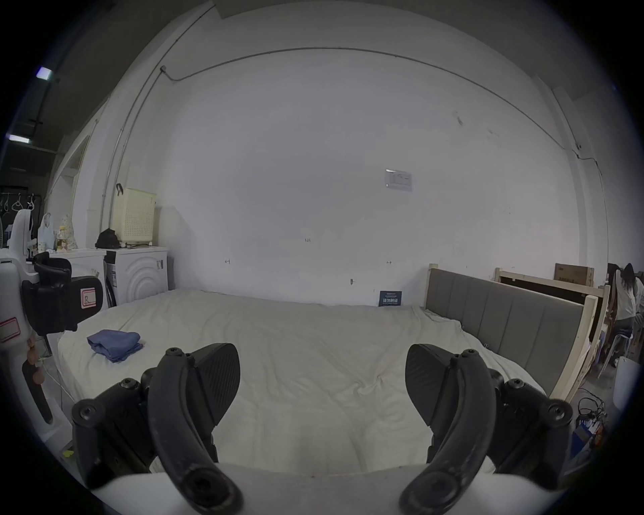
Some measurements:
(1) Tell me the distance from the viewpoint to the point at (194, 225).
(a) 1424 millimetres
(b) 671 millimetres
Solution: (a) 1424 millimetres
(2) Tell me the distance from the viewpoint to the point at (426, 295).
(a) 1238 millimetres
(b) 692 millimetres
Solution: (a) 1238 millimetres
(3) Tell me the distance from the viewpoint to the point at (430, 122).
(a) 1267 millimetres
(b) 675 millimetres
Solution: (a) 1267 millimetres
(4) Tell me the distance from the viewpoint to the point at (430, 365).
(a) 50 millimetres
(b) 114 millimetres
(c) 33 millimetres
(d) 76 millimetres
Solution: (d) 76 millimetres
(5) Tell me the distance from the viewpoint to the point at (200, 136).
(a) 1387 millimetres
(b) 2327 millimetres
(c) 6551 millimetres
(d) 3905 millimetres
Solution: (a) 1387 millimetres
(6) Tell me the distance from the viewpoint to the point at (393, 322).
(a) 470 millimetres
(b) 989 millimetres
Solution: (b) 989 millimetres
